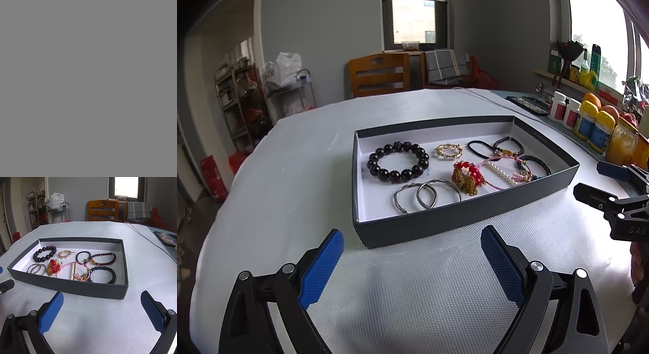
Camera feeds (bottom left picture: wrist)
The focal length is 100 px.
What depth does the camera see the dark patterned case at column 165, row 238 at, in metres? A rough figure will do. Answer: about 0.34 m
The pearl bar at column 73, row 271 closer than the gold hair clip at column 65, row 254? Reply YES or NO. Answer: YES
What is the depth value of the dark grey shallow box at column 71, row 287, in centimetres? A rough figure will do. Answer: about 16 cm
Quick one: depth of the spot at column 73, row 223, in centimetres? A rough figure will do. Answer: about 57 cm
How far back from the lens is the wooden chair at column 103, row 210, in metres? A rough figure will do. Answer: about 1.11 m
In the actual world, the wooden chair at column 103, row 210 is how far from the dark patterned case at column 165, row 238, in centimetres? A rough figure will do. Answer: about 99 cm
